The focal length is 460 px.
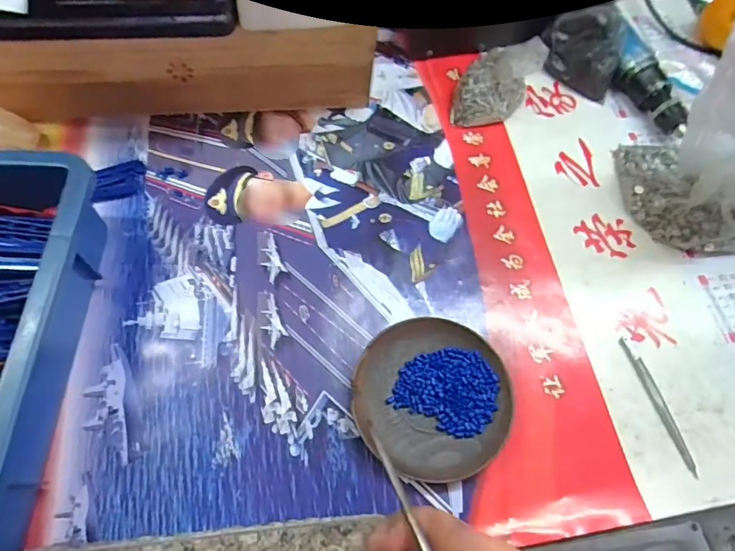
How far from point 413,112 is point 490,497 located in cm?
35.6

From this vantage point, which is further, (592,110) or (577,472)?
(592,110)

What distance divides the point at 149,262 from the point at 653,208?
44.8cm

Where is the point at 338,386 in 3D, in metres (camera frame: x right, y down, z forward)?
(-0.022, 0.084, 0.349)

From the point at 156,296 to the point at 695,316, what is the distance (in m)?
0.45

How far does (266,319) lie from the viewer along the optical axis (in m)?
0.37

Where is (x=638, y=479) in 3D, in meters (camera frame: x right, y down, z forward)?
(0.197, 0.148, 0.333)

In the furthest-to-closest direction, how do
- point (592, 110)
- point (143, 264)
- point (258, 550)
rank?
point (592, 110)
point (143, 264)
point (258, 550)

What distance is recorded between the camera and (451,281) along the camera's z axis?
39.2 centimetres

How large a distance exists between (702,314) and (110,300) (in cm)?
49.5

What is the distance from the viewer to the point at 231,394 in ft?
1.12

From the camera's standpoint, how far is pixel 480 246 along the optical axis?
40.7 cm

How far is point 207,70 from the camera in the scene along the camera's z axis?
403 mm

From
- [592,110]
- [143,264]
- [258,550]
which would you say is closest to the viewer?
[258,550]

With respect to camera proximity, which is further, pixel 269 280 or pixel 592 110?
pixel 592 110

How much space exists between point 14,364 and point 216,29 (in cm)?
27.1

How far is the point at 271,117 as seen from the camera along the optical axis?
0.45 m

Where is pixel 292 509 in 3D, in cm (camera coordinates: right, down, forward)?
(-5.1, 15.9, 31.2)

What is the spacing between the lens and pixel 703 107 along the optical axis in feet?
1.18

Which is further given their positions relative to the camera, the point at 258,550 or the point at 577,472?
the point at 577,472

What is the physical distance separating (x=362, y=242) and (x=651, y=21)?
0.46 meters

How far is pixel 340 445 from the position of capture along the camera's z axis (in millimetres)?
331

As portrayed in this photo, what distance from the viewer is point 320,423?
0.34m
